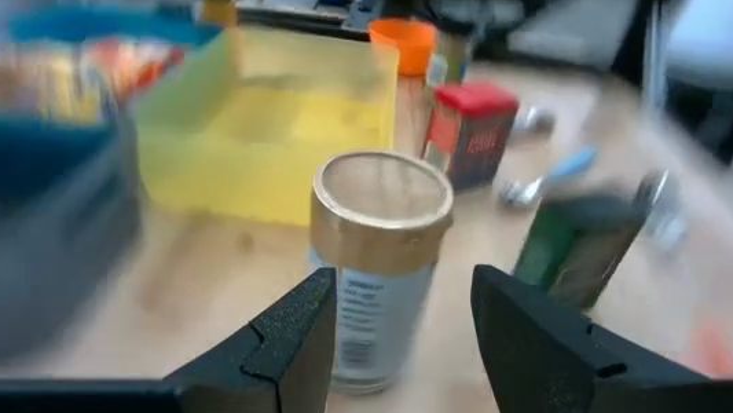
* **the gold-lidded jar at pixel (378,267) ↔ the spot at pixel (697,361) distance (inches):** 9.1
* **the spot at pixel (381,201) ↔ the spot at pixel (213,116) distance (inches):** 12.9
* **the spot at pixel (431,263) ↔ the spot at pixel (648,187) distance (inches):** 11.3
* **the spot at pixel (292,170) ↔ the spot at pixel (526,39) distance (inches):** 24.6
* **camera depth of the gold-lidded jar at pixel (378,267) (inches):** 6.8
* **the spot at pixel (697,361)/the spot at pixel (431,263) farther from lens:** spot at pixel (697,361)
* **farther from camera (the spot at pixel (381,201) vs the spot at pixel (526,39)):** spot at pixel (526,39)
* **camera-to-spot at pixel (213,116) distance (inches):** 17.7
